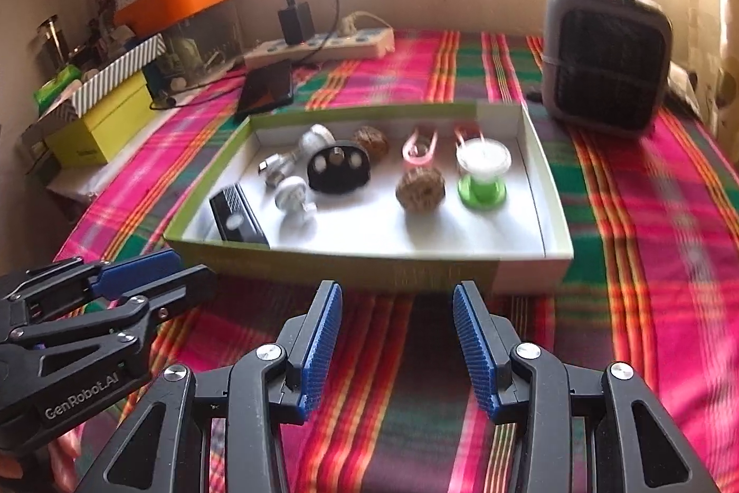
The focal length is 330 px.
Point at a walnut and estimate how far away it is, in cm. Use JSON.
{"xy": [422, 190], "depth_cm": 19.5}
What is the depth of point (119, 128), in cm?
37.0
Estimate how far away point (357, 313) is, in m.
0.17
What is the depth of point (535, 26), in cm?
47.1
